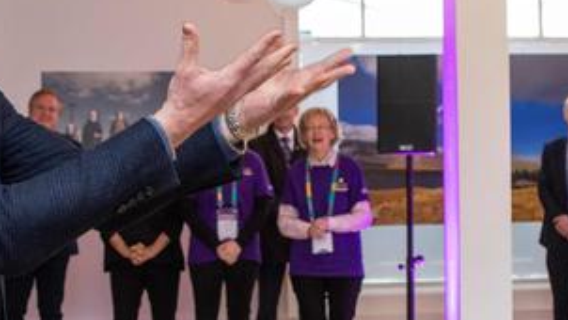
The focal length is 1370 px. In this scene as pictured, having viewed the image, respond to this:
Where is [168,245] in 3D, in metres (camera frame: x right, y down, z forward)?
(-0.68, 0.51, 8.17)

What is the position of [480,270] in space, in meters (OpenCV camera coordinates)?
(1.03, 0.58, 7.16)

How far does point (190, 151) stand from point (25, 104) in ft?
26.9

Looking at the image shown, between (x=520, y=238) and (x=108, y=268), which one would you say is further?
(x=520, y=238)

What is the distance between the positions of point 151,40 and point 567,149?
10.2 ft

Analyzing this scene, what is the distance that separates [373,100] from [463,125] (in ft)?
11.5

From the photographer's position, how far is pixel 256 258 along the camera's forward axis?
813 centimetres

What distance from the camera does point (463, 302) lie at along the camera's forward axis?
7.18 metres

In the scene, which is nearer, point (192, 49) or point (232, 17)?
point (192, 49)

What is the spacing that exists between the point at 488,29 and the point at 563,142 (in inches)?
97.9

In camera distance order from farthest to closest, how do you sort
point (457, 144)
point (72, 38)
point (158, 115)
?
point (72, 38) → point (457, 144) → point (158, 115)

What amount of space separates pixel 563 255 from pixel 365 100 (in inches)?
81.8

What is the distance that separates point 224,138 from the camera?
80.9 inches

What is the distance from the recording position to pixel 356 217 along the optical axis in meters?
7.74

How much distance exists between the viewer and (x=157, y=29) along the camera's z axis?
10.1m

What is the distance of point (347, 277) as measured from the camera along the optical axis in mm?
7729

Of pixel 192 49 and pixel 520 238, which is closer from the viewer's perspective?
pixel 192 49

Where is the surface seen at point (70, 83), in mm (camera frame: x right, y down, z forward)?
(-1554, -557, 10082)

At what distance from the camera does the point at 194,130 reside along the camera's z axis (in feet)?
6.34

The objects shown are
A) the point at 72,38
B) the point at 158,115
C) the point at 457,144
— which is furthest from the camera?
the point at 72,38

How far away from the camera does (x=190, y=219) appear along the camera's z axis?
26.3ft

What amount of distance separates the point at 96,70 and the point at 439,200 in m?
2.79

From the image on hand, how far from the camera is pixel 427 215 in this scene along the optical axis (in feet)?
34.9
